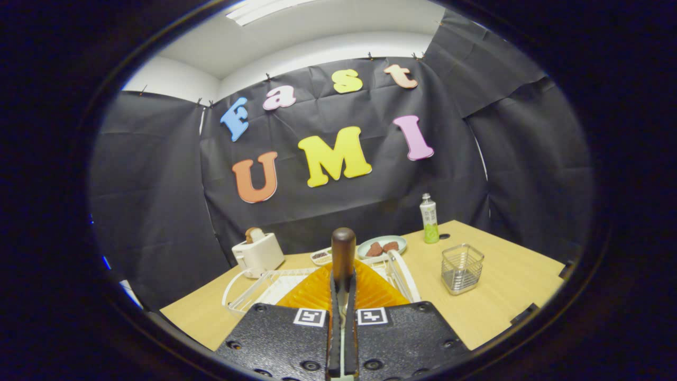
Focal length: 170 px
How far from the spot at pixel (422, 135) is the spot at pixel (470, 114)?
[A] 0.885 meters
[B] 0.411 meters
[B]
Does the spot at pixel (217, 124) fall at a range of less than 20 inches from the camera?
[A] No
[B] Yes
[A]
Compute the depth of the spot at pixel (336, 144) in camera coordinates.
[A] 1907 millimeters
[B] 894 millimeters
[B]
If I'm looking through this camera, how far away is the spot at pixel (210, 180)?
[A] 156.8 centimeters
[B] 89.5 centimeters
[B]
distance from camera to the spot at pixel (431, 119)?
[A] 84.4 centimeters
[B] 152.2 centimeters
[A]
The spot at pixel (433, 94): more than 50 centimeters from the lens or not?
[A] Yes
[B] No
[A]
